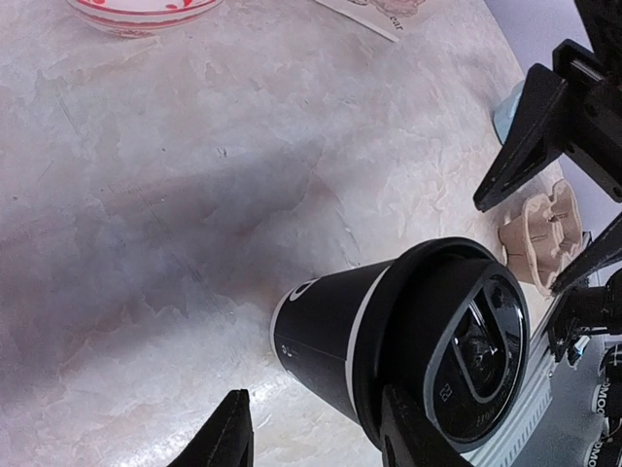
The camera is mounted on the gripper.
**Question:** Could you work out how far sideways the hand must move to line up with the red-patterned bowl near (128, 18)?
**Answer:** Left 9.1 centimetres.

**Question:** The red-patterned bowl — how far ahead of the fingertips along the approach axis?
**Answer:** 10.0 centimetres.

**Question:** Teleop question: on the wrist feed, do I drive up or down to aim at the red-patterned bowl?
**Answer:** Up.

